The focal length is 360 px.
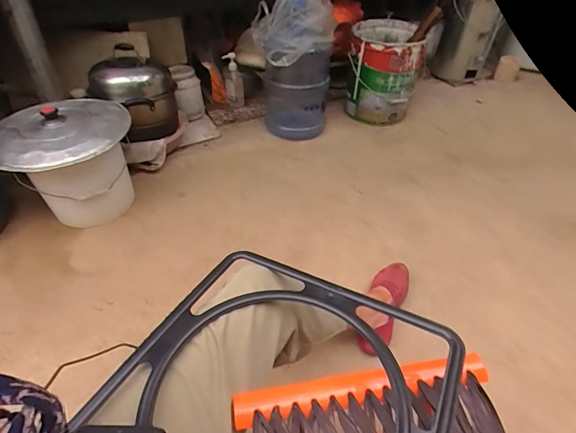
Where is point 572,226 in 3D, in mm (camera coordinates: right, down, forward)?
(898, 33, 1124)

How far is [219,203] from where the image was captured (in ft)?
3.553

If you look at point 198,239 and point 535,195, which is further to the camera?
point 535,195

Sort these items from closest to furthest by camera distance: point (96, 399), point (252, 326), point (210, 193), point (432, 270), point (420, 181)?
point (96, 399) < point (252, 326) < point (432, 270) < point (210, 193) < point (420, 181)

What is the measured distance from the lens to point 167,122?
1.253 meters

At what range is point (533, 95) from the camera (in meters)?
1.663

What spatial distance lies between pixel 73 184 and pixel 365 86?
1.074 m

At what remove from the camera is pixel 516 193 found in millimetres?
1207

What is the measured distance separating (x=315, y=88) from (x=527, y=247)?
84.7 centimetres

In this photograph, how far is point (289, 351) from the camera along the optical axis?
20.89 inches

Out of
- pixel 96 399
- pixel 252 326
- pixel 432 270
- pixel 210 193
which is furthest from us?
pixel 210 193

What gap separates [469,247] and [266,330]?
81.9 cm

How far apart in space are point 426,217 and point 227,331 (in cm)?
88.0

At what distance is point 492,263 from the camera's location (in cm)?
102.0

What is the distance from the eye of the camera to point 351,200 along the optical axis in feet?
3.846

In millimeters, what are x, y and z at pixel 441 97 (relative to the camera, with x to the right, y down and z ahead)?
(688, -534, 1600)

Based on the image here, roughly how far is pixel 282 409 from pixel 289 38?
104.2cm

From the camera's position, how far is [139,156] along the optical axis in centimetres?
120.6

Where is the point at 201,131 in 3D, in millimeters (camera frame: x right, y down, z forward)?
(-330, -326, 1370)

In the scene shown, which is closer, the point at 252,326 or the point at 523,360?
the point at 252,326

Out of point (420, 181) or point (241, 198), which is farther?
point (420, 181)

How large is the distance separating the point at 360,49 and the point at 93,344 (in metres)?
1.278

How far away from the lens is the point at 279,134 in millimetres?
1393
